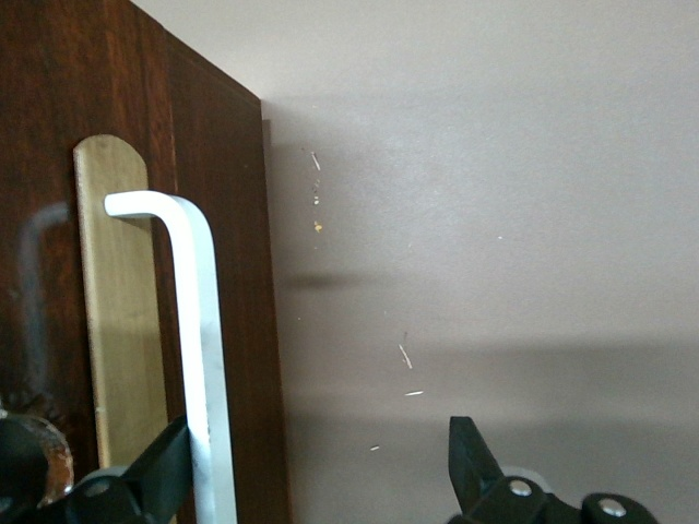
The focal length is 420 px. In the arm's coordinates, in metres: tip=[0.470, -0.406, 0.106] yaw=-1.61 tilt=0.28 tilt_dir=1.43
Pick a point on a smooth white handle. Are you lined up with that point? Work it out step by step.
Smooth white handle: pixel (186, 223)
Where the gripper would land: (386, 350)
Gap right in the image ≈ -0.032 m
Gap up in the image ≈ 0.079 m
Image right, in the arm's axes = (cos(yaw), sin(yaw)) = (cos(-1.61), sin(-1.61)) = (-0.039, -0.999)
Image up, in the arm's axes = (-sin(yaw), cos(yaw)) = (0.999, -0.039)
Move = gap right × image right + gap up × image up = -0.032 × (-0.039, -0.999) + 0.079 × (0.999, -0.039) = (0.080, 0.029) m
Goal = tip + move = (0.470, -0.406) + (0.080, 0.029) = (0.550, -0.377) m
Length of the move = √(0.080² + 0.029²) = 0.085 m
Lined up (within 0.02 m)? 0.085 ≥ 0.02, so no
